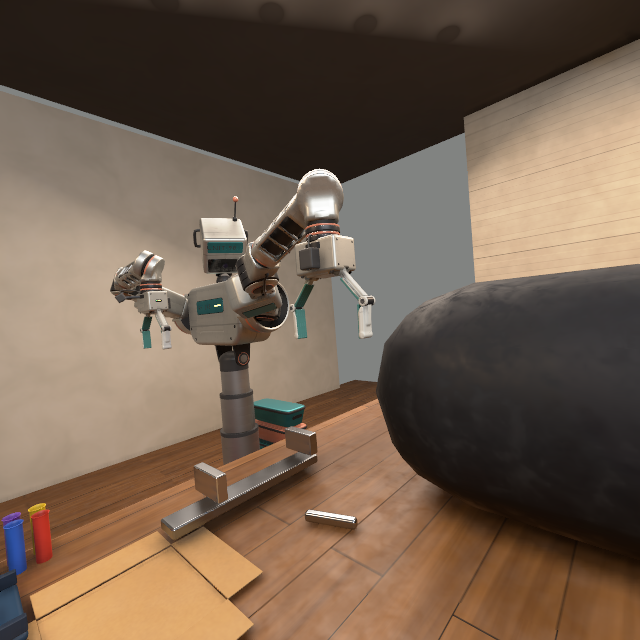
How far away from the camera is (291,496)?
0.717 metres

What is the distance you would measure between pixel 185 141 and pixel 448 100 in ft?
9.023

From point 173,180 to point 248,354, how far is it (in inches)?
120.16

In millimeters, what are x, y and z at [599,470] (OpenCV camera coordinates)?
(322, 174, 388)

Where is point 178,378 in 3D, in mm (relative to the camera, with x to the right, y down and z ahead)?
(-1510, 624, 3592)

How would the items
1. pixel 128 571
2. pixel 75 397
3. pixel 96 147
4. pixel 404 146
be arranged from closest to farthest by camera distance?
1. pixel 128 571
2. pixel 75 397
3. pixel 96 147
4. pixel 404 146

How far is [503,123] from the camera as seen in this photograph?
333.2 centimetres

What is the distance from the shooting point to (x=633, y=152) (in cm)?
272.1

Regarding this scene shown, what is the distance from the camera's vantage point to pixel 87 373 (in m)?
3.000

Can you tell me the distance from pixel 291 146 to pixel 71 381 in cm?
331.0

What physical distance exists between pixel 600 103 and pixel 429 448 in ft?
12.343

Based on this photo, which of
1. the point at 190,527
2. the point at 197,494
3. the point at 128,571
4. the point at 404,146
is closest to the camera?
the point at 128,571

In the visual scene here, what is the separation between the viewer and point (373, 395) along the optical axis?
485.9 centimetres

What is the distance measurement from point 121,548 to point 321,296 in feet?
15.694

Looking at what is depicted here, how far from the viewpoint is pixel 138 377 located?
3.305 meters

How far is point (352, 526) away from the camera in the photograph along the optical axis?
58.8 cm

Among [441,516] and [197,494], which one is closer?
[441,516]

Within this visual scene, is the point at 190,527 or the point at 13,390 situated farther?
the point at 13,390

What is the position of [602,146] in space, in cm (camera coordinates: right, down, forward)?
(238.9, -146.7, 284.6)

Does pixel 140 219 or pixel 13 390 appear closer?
pixel 13 390

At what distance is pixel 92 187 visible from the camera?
3.092m

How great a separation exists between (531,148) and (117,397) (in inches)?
179.62

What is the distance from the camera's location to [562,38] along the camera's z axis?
2611 millimetres
